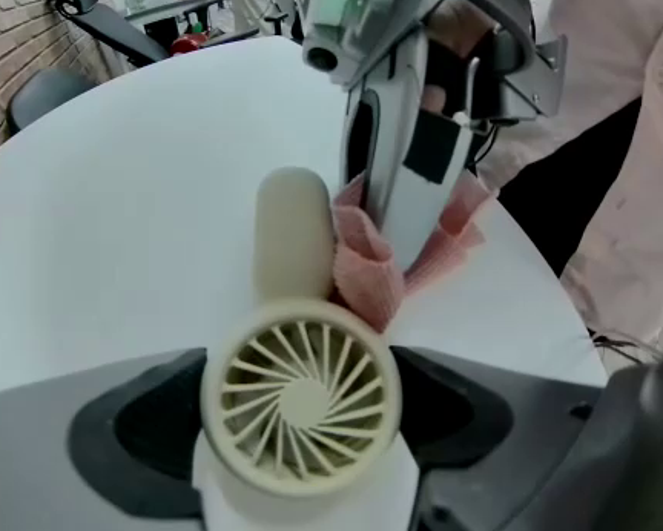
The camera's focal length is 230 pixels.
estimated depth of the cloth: 9 cm.
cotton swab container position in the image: Cotton swab container not found.
